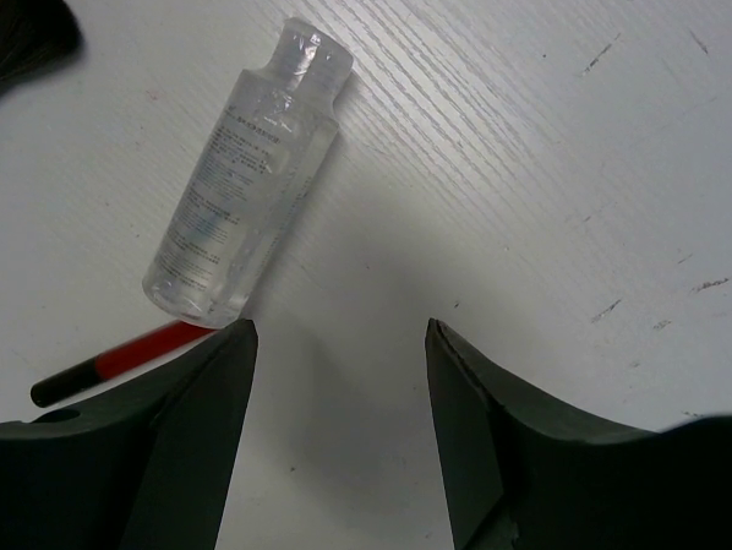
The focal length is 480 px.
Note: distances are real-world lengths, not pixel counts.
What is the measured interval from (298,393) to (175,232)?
3.78 inches

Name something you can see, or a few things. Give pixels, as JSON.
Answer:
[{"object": "clear bottle", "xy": [244, 185]}]

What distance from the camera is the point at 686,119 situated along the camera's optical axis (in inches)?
7.59

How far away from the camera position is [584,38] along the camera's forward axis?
0.189 m

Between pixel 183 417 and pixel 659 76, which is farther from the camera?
pixel 659 76

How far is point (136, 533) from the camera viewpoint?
7.3 cm

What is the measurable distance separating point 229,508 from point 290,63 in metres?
0.213

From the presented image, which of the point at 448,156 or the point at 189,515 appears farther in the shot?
the point at 448,156

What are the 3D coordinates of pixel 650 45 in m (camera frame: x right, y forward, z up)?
(0.112, 0.188, 0.090)

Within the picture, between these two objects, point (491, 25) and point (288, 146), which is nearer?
point (288, 146)

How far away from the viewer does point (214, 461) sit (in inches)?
4.30

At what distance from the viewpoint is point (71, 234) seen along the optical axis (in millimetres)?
219

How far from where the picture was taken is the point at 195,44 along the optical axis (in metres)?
0.198

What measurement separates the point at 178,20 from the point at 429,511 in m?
0.251

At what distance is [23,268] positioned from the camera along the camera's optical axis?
0.733 feet

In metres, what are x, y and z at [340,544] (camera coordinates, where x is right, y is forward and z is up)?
(-0.013, 0.243, -0.138)

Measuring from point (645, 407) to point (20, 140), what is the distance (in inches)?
12.12

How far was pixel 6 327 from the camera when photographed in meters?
0.230
